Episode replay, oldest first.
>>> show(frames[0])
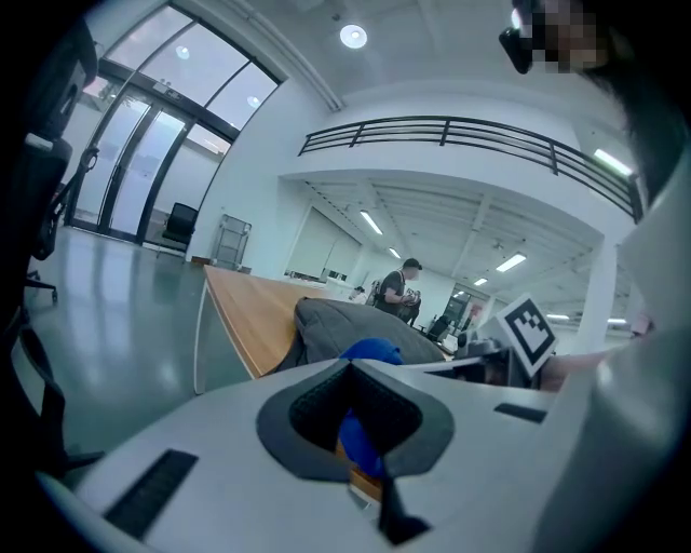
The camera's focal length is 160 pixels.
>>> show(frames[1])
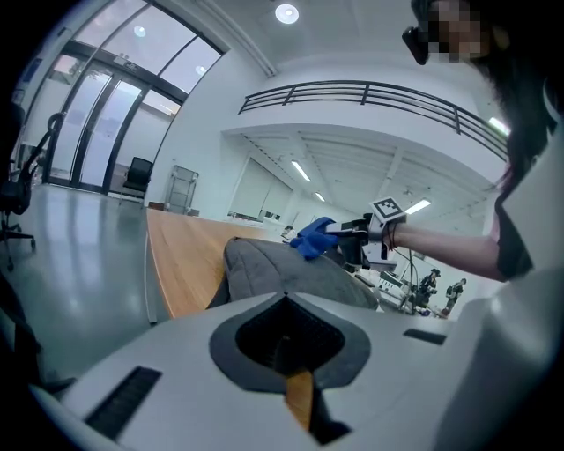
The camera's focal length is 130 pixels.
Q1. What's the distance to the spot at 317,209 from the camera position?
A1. around 5.79m

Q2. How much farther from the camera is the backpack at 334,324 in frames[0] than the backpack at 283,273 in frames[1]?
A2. 0.11m

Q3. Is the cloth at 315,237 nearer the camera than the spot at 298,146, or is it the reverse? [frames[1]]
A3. the cloth at 315,237

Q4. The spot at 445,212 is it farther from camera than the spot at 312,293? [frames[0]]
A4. yes

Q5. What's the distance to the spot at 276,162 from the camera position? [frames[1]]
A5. around 4.79m

